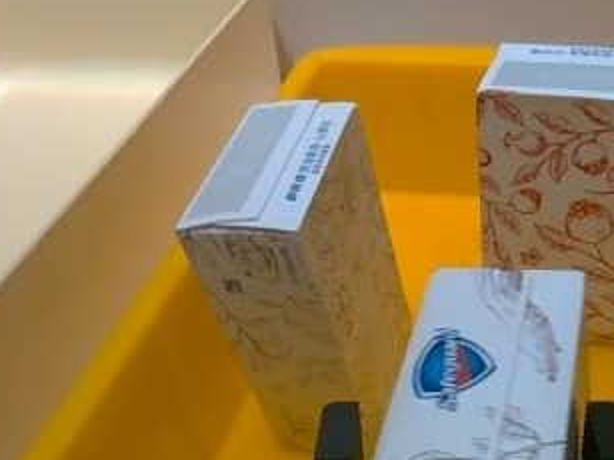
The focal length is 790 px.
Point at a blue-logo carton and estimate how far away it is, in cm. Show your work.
Pixel: (485, 409)
Edge pixels: (382, 428), (575, 438)
Size in the image = sqrt((575 - 382)^2 + (438 - 428)^2) = 193 px
Physical size ≈ 3.7 cm
Distance = focal length * physical size / size in the image = 790 * 3.7 / 193 = 15.1 cm
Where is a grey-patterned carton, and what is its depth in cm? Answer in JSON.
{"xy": [295, 267], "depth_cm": 20.2}
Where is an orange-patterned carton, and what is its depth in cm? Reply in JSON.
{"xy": [581, 187], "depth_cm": 24.7}
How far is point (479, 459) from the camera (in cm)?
14.6
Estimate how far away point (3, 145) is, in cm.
44.7
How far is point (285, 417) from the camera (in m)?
0.25
